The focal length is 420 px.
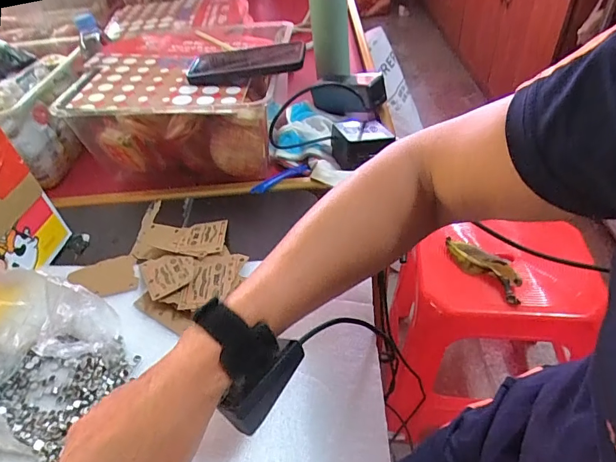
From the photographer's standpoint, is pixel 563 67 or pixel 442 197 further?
pixel 442 197

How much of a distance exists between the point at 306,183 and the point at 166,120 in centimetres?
22.2

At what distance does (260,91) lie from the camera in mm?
643

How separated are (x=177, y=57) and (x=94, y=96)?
16.4 cm

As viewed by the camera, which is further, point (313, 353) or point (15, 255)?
point (15, 255)

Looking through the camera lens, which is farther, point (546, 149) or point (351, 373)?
point (351, 373)

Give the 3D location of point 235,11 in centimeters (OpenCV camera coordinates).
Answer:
(-18.8, -57.1, 110.2)

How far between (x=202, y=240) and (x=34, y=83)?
0.45m

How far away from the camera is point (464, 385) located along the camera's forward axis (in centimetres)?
114.1

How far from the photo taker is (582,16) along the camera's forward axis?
4.524 feet

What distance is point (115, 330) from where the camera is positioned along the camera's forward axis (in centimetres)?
39.9

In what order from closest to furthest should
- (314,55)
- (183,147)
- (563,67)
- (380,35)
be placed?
(563,67) < (183,147) < (314,55) < (380,35)

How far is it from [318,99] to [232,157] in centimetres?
25.8

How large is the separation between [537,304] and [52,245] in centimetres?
73.9

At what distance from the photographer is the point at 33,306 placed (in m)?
0.37

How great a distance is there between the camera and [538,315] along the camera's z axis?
2.348 ft

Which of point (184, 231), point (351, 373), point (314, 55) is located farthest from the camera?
point (314, 55)

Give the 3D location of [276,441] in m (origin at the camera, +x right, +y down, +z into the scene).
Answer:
(-0.025, 0.161, 0.325)

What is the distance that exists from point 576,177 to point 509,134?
0.05 meters

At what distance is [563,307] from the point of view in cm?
71.0

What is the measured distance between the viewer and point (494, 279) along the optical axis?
757 millimetres

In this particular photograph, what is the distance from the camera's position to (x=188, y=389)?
24.8 centimetres

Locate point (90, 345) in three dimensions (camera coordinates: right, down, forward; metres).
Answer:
(-0.185, 0.098, 0.360)
